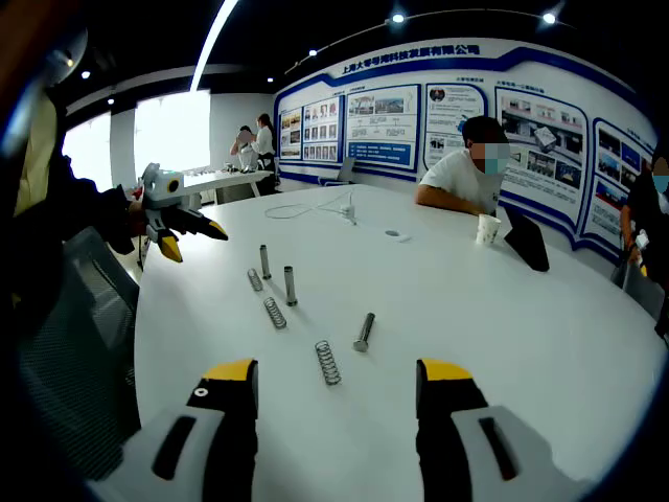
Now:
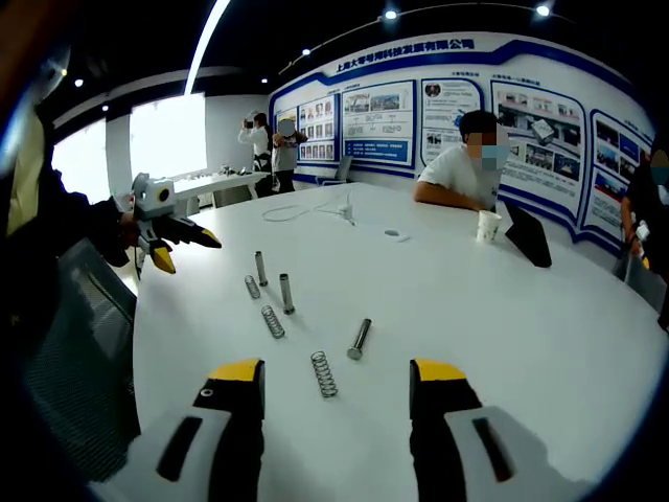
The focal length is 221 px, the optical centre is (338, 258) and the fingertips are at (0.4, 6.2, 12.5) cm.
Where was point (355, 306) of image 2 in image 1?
[358, 302]
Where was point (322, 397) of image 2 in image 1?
[325, 385]
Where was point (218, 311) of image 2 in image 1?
[221, 302]
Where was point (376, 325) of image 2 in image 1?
[380, 321]
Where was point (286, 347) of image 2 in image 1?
[288, 337]
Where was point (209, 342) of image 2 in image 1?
[211, 332]
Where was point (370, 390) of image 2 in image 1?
[374, 382]
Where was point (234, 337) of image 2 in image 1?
[236, 327]
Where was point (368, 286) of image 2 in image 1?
[370, 282]
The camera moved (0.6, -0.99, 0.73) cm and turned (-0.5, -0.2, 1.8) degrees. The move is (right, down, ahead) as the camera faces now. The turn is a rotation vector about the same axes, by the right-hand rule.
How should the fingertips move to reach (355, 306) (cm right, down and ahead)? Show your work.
Same point in image 1: (358, 302)
Lens distortion: small
Without the rotation = (358, 302) rotated by (0.5, 0.2, -1.8) degrees = (360, 299)
Parallax in y = 299 - 306 = -7 px, too small to triangulate
Depth ~ 30.8 cm
Right of the camera ~ 2.5 cm
Down from the camera ~ 6.9 cm
From the fingertips = (right, down, depth) - fingertips = (2.5, 6.9, 30.8) - (0.4, 6.2, 12.5) = (2.1, 0.7, 18.3) cm
If I closed now, would that point be between the fingertips? no
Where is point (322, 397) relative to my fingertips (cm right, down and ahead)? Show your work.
Same point in image 1: (325, 385)
Lens distortion: too large to triangulate
Depth ~ 18.2 cm
Right of the camera ~ -1.5 cm
Down from the camera ~ 13.5 cm
From the fingertips = (right, down, depth) - fingertips = (-1.5, 13.5, 18.2) - (0.4, 6.2, 12.5) = (-1.9, 7.3, 5.7) cm
If I closed now, would that point be between the fingertips? no
